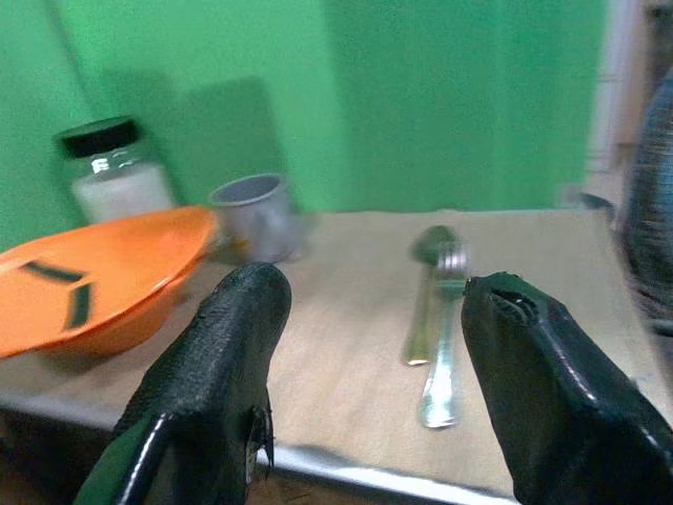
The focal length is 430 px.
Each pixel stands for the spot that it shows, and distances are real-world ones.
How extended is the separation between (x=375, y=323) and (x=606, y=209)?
11.28 inches

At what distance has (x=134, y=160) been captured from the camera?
20.63 inches

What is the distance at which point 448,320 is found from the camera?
0.333 meters

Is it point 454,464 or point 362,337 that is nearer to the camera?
point 454,464

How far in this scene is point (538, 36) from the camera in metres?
0.381

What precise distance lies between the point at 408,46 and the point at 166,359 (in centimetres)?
42.5

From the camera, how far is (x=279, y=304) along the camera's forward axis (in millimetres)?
96

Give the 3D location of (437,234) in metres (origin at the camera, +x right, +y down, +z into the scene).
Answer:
(0.103, -0.019, 0.442)

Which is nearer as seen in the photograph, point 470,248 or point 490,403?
point 490,403

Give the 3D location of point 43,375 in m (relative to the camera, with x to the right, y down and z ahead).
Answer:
(-0.247, 0.103, 0.357)

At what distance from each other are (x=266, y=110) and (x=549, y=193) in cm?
32.7

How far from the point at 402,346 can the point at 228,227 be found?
0.227 metres

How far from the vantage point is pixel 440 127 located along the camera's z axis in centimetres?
44.9

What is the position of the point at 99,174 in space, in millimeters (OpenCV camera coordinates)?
(-283, -93, 504)

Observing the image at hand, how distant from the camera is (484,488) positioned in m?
0.222

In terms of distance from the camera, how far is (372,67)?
0.438 meters

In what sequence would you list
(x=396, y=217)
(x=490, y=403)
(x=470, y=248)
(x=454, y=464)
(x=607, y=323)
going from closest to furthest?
(x=490, y=403) < (x=454, y=464) < (x=607, y=323) < (x=470, y=248) < (x=396, y=217)

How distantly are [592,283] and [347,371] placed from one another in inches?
8.51

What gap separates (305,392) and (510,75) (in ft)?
1.124

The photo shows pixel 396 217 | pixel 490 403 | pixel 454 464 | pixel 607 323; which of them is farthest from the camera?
pixel 396 217

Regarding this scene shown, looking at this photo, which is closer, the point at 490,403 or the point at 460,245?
the point at 490,403

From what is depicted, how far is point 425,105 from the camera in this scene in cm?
44.2

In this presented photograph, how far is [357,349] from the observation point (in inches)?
12.69
